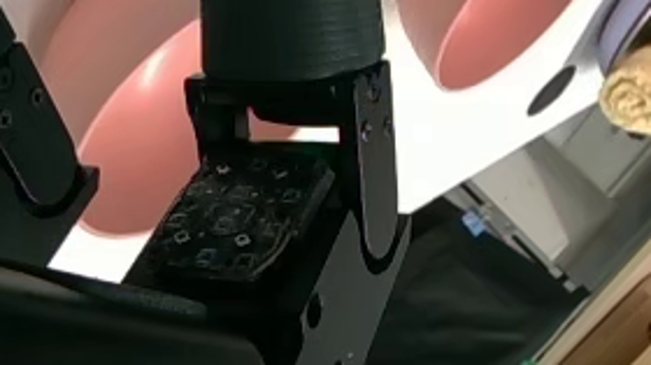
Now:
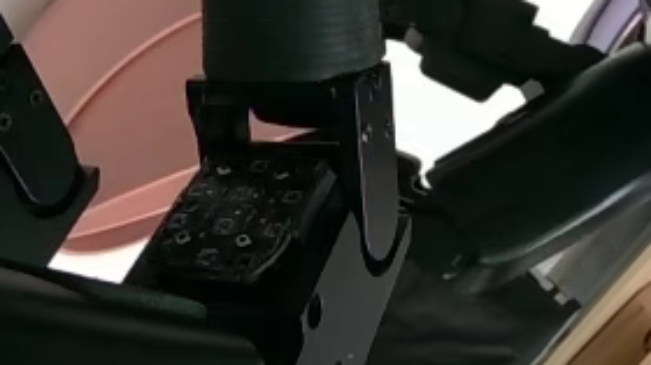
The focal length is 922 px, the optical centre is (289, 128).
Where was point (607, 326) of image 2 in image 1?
[613, 314]
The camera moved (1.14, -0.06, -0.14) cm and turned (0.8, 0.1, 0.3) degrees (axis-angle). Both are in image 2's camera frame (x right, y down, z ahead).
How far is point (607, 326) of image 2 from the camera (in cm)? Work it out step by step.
Same point in image 1: (613, 314)
Lens distortion: small
Corrected for the turn = (613, 314) rotated by (-0.8, -0.1, -0.3) degrees = (613, 326)
Parallax in x = 613 - 607 = 6 px, too small to triangulate
Depth by eye ≈ 237.9 cm
